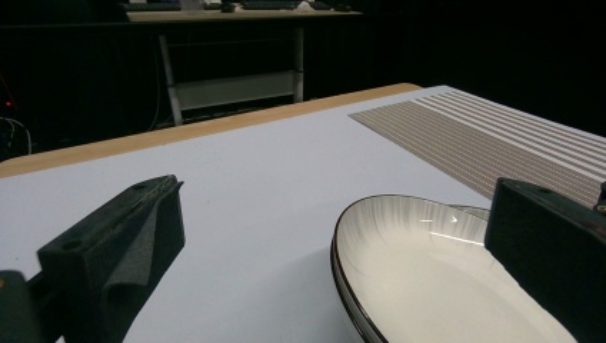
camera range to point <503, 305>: 22.2 centimeters.
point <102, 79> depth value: 138.7 centimeters.
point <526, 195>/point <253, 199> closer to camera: Point <526, 195>.
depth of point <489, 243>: 9.0 centimeters.
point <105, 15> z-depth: 106.6 centimeters.
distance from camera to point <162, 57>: 149.3 centimeters.
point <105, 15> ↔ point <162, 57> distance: 42.7 centimeters.
